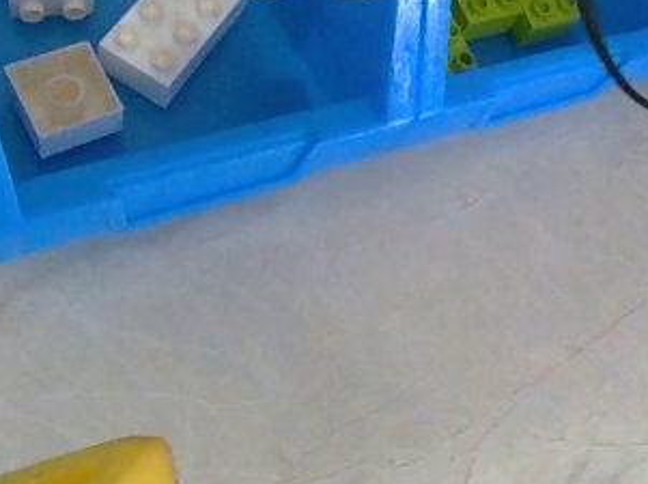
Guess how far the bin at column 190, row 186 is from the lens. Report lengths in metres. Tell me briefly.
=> The estimated depth of the bin at column 190, row 186 from the camera is 0.305 metres.
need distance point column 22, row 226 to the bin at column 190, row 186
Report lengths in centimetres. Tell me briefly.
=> Straight-line distance, point column 22, row 226 to the bin at column 190, row 186: 5.6 centimetres.
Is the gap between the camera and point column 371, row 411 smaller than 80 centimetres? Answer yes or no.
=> Yes
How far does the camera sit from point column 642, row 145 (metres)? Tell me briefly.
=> Point column 642, row 145 has a depth from the camera of 0.411 metres.
